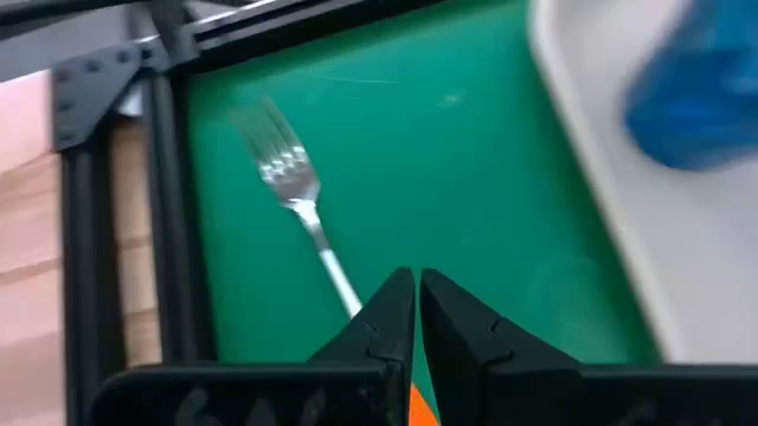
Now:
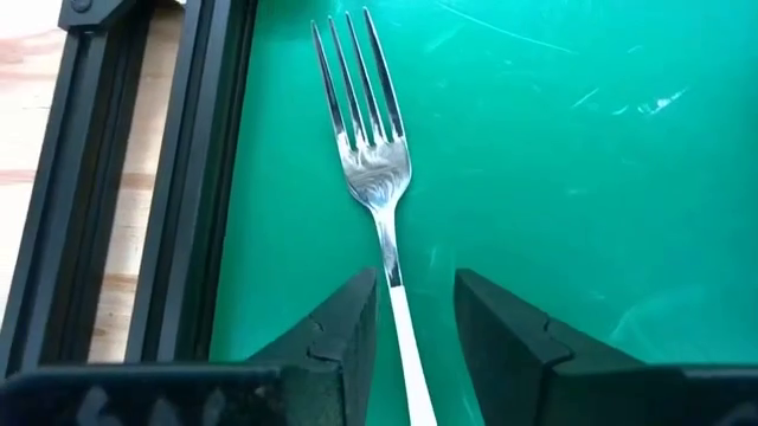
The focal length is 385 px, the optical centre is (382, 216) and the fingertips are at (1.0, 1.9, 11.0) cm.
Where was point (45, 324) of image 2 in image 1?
[95, 358]
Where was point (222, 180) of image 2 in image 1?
[191, 221]
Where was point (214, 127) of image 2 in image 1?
[182, 188]
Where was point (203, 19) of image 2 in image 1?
[154, 122]
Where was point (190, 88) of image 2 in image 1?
[158, 168]
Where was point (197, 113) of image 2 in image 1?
[169, 182]
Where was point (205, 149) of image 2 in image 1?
[180, 206]
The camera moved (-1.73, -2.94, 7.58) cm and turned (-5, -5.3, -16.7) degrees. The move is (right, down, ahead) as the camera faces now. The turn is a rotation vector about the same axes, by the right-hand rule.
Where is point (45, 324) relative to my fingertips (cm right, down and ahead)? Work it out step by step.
In image 1: (95, 358)
Lens distortion: small
With the camera's turn undone = (95, 358) rotated by (5, 5.3, 16.7) degrees = (130, 238)
Shift in y = 238 − 324 = -86 px
Pixels from centre = 238 − 216 = 22 px
Depth = (focal length × move down − pixels from centre × move ahead) ÷ shift = (385 × (-2.94) − 22 × 7.58) ÷ (-86) = (-1131.9 − 166.76) ÷ (-86) = -1298.66 ÷ (-86) = 15.1 cm
Right of the camera ≈ -13.4 cm
Down from the camera ≈ 4.3 cm
From the fingertips = (right, down, depth) − fingertips = (-13.4, 4.3, 15.1) − (1.0, 1.9, 11.0) = (-14.4, 2.4, 4.1) cm
If I closed now, would that point be between the fingertips? no
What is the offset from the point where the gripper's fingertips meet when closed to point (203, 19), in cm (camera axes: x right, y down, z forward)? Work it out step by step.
In image 1: (154, 122)
Lens distortion: small
With the camera's turn undone = (154, 122) rotated by (5, 5.3, 16.7) degrees = (233, 35)
Shift in x = 233 − 203 = 30 px
Pixels from centre = 233 − 382 = -149 px
Depth = (focal length × move right − pixels from centre × move ahead) ÷ shift = (385 × (-1.73) − (-149) × 7.58) ÷ 30 = (-666.05 − (-1129.42)) ÷ 30 = 463.37 ÷ 30 = 15.4 cm
Right of the camera ≈ -7.3 cm
Down from the camera ≈ -8.0 cm
From the fingertips = (right, down, depth) − fingertips = (-7.3, -8.0, 15.4) − (1.0, 1.9, 11.0) = (-8.3, -9.9, 4.4) cm
If I closed now, would that point be between the fingertips? no
